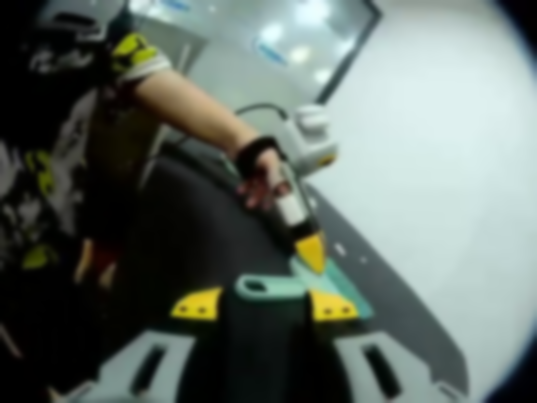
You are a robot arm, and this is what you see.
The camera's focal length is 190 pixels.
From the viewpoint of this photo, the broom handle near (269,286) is 0.156 m away.
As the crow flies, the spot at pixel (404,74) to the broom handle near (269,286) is 1.094 m.
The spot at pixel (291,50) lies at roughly 0.841 m from the camera.
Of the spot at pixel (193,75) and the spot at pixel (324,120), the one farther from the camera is the spot at pixel (193,75).
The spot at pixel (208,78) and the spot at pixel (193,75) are 0.087 m apart.
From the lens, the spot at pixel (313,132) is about 0.215 m away.
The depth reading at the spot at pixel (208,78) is 0.826 m.
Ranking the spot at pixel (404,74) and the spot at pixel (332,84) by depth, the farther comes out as the spot at pixel (332,84).
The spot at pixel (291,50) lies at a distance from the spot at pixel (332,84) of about 0.347 m.
